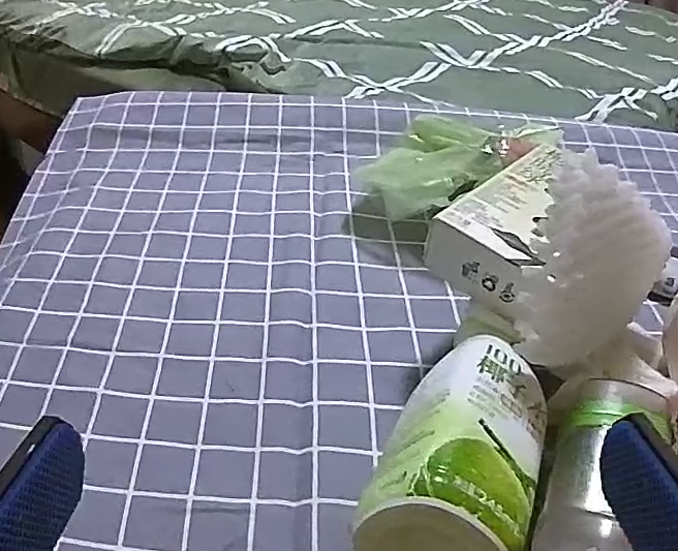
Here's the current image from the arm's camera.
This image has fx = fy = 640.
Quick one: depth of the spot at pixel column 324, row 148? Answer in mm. 498 mm
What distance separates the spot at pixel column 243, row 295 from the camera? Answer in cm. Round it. 36 cm
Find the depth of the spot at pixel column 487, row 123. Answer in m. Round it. 0.52 m
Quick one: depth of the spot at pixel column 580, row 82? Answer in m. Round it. 1.17 m
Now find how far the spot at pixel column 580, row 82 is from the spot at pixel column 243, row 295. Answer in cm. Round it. 105 cm
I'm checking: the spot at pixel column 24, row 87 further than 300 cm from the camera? No
